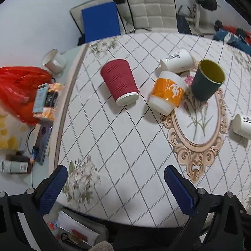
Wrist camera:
which of the white mug near <54, 60> and the dark green cup near <207, 79> does the camera see from farther away
Answer in a sentence.
=> The white mug lies farther out.
which of the phone near <42, 141> and the orange-banded cup near <167, 92> does the camera see from farther away
Answer in a sentence.
=> The phone lies farther out.
which of the point at <34, 94> and the white cup near <175, 60> does the camera see from farther away
Answer in a sentence.
=> The point at <34, 94> lies farther out.
which of the red paper cup near <120, 81> and the point at <77, 138> does the camera see from farther away
Answer in a sentence.
=> The point at <77, 138> lies farther out.
which of the point at <139, 209> and the point at <20, 88> does the camera see from farther away
Answer in a sentence.
=> The point at <20, 88> lies farther out.
From the orange-banded cup near <167, 92>, how far is the point at <139, 209>? A rough figure will do. Answer in a sentence.
=> I get 0.29 m.
How far off is the point at <144, 144> from whoever took this picture? A rough figure will do. Tell me briefly.
=> Depth: 0.29 m.
Depth estimate for the point at <134, 143>, please. A rough figure will do. Tell me briefly.
=> 0.30 m from the camera.
